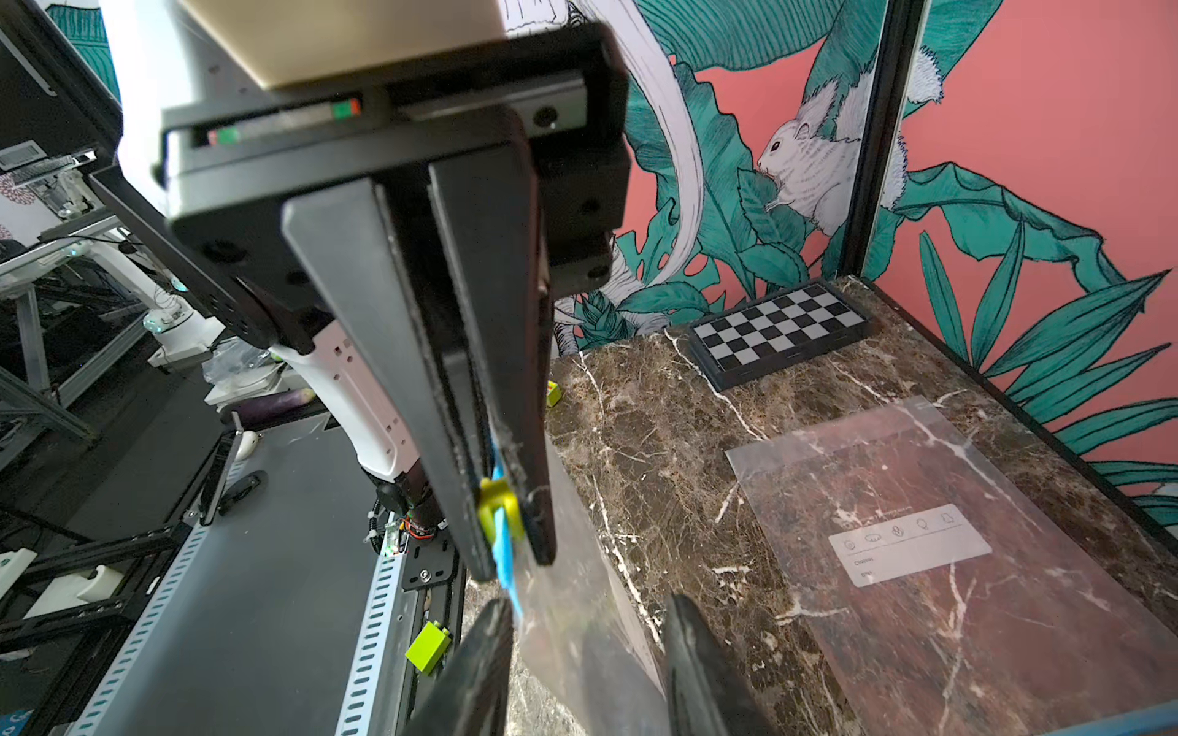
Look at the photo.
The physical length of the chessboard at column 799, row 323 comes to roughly 24.8 cm.
